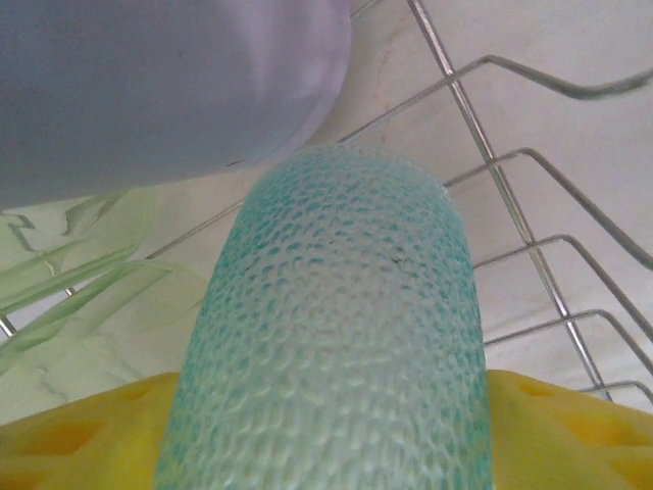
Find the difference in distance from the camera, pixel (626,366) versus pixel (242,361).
~0.095 m
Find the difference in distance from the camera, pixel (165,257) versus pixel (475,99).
~0.054 m
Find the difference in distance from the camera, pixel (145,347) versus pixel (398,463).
~0.159 m
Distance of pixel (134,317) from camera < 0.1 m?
no
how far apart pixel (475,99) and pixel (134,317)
~0.198 m
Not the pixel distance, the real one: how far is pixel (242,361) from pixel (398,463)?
~0.031 m
